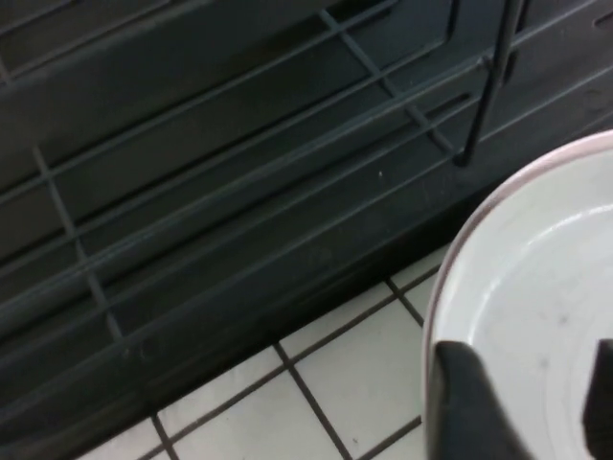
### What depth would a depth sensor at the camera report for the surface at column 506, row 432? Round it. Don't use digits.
eight centimetres

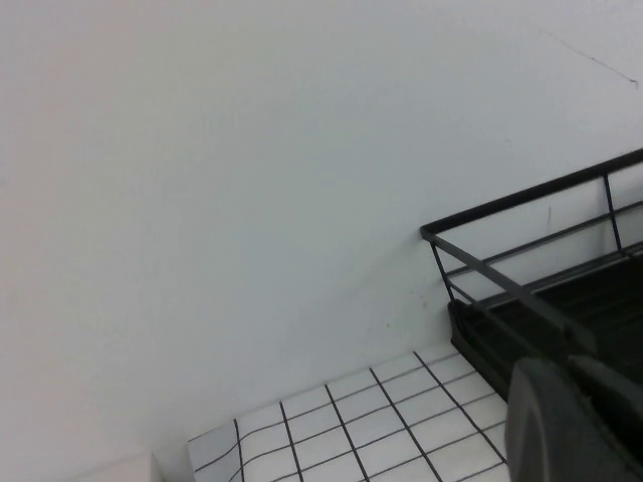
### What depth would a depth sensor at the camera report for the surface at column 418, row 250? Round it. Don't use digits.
sixty-four centimetres

